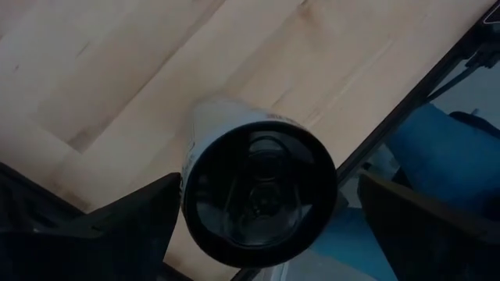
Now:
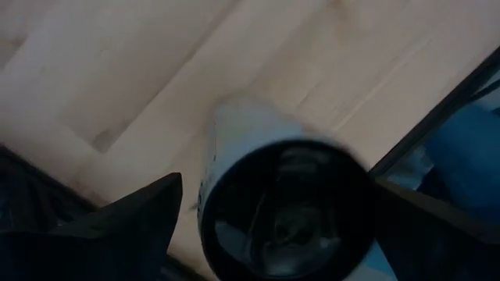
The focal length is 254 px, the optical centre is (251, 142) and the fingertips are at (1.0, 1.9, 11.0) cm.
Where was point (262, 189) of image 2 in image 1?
[236, 168]
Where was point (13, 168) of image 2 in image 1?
out of view
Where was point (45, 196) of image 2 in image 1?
[19, 196]
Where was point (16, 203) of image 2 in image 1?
out of view
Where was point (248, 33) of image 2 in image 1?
[226, 36]
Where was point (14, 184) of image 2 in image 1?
out of view
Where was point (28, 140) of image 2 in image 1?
out of view
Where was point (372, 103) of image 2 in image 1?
[339, 104]
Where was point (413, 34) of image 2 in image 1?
[376, 41]
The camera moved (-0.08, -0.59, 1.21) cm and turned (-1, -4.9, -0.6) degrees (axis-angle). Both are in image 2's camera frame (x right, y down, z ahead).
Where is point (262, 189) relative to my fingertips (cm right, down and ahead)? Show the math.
In image 1: (236, 168)
Lens distortion: small
With the camera's turn undone = (236, 168) rotated by (1, 4.9, 0.6) degrees = (258, 163)
Parallax in y = 163 − 189 = -26 px
Pixels from centre = 163 − 142 = 21 px
Depth = (focal length × move down − pixels from centre × move ahead) / parallax = (254 × (-0.59) − 21 × 1.21) / (-26) = (-149.86 − 25.41) / (-26) = -175.27 / (-26) = 6.7 cm
Right of the camera = (x − centre x) × depth / focal length = (262 − 251) × 6.7 / 254 = 0.3 cm
Down from the camera = (y − centre y) × depth / focal length = (189 − 142) × 6.7 / 254 = 1.2 cm
From the fingertips = (right, down, depth) − fingertips = (0.3, 1.2, 6.7) − (1.0, 1.9, 11.0) = (-0.7, -0.7, -4.3) cm
Would the fingertips close on that exact spot? no
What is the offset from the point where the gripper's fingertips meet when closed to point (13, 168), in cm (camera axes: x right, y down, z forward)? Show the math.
In image 1: out of view, so can't triangulate
Depth by eye ≈ 19.3 cm
Right of the camera ≈ -18.3 cm
Down from the camera ≈ 2.0 cm
From the fingertips = (right, down, depth) − fingertips = (-18.3, 2.0, 19.3) − (1.0, 1.9, 11.0) = (-19.3, 0.1, 8.3) cm
Would the fingertips close on that exact spot? no
